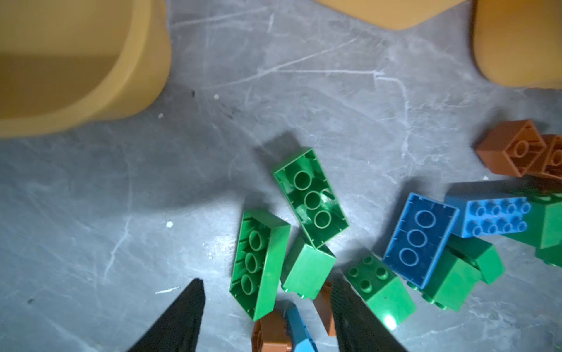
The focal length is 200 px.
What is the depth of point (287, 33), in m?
0.138
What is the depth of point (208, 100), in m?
0.137
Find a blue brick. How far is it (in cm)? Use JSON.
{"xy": [422, 232], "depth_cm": 15.6}
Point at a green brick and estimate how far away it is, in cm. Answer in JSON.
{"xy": [264, 231], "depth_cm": 13.5}
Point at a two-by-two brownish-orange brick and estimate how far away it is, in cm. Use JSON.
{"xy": [270, 338], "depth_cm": 14.7}
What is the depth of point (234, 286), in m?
0.148
